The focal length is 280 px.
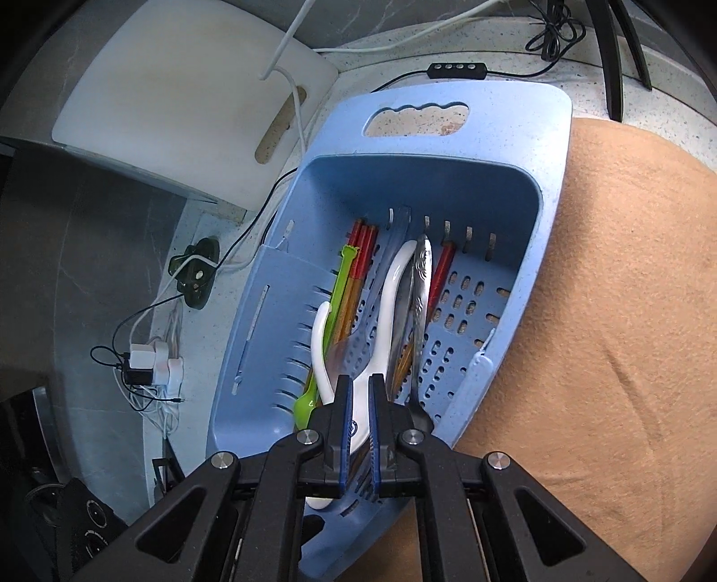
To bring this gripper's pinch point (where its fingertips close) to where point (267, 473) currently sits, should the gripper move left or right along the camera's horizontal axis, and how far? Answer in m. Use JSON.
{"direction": "left", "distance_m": 0.026}

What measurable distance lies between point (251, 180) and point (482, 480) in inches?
15.64

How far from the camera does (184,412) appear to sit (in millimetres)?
463

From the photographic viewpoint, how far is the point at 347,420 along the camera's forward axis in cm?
9.6

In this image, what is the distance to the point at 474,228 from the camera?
0.540ft

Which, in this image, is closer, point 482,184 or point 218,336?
point 482,184

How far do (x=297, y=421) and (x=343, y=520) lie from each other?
0.331ft

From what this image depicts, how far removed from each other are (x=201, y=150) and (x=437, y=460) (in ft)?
1.27

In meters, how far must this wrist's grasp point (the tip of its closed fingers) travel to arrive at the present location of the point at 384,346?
0.06

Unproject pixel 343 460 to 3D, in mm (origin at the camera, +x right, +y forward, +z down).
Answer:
(-5, 77, 46)

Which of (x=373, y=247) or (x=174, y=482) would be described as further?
(x=174, y=482)

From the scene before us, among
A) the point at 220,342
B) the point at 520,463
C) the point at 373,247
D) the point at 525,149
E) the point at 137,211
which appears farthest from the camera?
the point at 137,211

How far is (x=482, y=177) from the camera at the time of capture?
109mm

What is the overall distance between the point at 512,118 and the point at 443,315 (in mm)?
128

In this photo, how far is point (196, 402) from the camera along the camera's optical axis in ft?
1.40

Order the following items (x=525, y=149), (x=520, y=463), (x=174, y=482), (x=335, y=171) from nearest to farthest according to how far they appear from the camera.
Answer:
(x=525, y=149), (x=520, y=463), (x=335, y=171), (x=174, y=482)

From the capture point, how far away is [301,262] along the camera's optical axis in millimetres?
221

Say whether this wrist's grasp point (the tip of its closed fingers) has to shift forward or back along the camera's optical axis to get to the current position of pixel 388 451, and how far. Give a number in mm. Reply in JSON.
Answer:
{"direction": "back", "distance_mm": 53}

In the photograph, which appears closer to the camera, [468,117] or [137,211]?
[468,117]

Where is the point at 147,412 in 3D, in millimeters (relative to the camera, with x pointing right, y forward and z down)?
(-567, 541, 271)

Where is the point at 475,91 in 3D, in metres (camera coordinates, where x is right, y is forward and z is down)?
(0.062, 0.105, -0.119)

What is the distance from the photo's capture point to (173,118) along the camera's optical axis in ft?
0.72

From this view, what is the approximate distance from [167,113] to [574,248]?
1.377 feet

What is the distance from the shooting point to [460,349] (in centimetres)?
16.5

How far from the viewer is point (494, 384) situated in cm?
13.3

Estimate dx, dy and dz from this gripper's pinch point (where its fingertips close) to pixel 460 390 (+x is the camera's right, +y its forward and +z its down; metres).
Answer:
(0.034, -0.039, -0.009)

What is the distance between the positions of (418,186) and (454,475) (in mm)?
150
